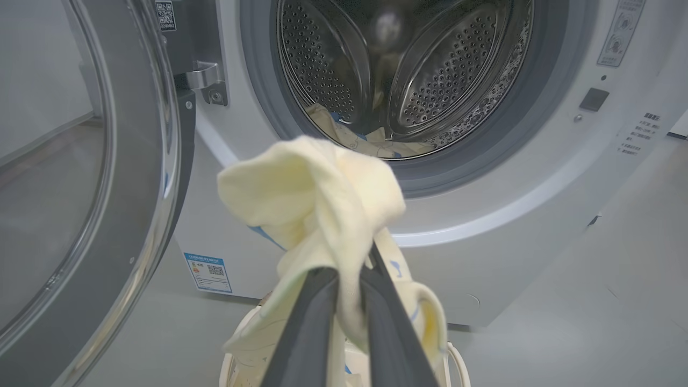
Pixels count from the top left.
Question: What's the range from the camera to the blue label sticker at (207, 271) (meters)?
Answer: roughly 0.45 meters

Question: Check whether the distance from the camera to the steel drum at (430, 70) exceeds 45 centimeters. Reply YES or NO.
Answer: YES

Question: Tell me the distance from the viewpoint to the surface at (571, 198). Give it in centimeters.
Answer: roughly 32 centimeters

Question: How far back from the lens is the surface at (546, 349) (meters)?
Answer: roughly 0.56 meters

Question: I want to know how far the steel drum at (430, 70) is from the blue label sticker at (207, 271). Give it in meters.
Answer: roughly 0.60 meters

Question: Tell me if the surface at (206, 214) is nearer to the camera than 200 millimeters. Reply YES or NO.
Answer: NO

